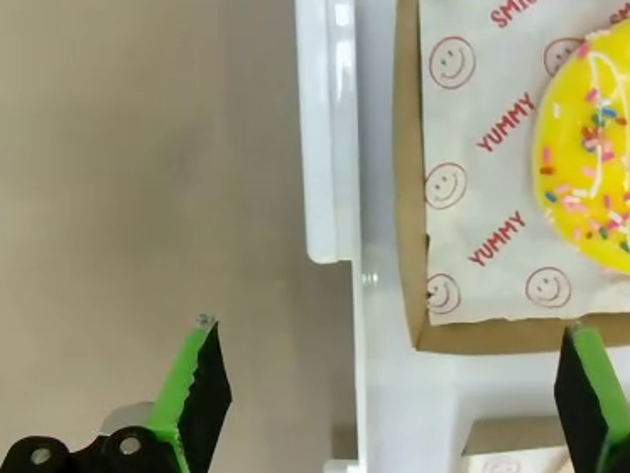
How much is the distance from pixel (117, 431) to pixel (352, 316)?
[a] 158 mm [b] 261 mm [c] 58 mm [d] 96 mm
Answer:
[a] 158 mm
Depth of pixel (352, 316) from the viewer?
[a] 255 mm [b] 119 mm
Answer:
[a] 255 mm
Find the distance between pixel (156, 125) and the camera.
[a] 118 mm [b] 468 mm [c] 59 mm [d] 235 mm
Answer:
[d] 235 mm
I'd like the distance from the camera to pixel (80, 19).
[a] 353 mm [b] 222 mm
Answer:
[b] 222 mm
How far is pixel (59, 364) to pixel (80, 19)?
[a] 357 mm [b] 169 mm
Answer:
[b] 169 mm
